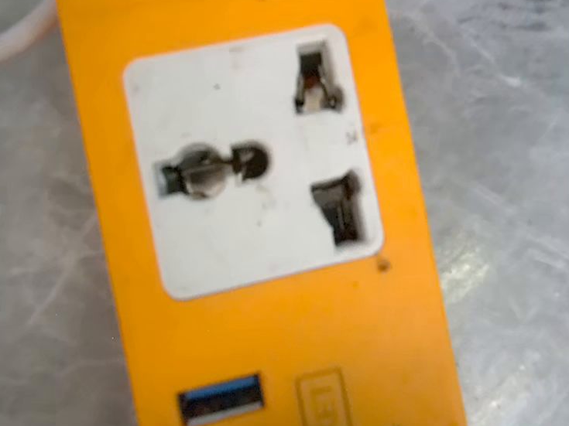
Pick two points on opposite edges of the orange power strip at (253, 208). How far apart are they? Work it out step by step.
Physical size ≈ 4.9 cm
Edge pixels: (103, 238), (418, 177)
Size in the image = √((418 − 103)² + (238 − 177)²) = 321 px
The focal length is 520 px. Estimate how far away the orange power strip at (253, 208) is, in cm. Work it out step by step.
Distance = focal length × physical size / size in the image = 520 × 4.9 / 321 = 7.9 cm
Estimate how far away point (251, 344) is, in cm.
7.9
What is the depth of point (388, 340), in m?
0.081
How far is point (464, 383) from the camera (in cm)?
11.1
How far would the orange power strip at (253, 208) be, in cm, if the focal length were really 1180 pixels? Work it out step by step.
Distance = focal length × physical size / size in the image = 1180 × 4.9 / 321 = 18.0 cm
